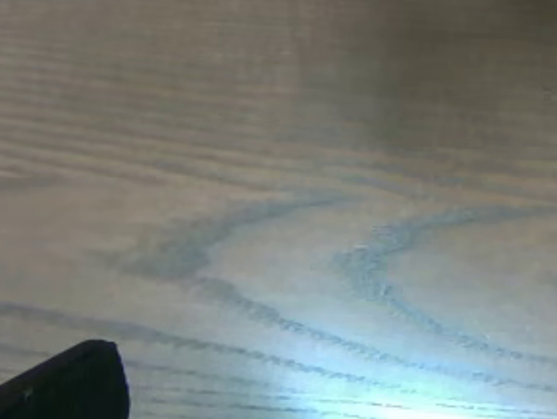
What is the distance between the spot at [367, 358] and the spot at [110, 304], measured point to point? Measure in centimeters. Number only. 12.9
How far from the camera would you say the spot at [85, 35] is? Measure in centimeters. Number only. 33.9
How far from the camera would you say the spot at [434, 107] is? Measure in centimeters. Number only. 29.9
From the camera, how far is the spot at [324, 414]? Measure in centimeters. Number only. 31.2
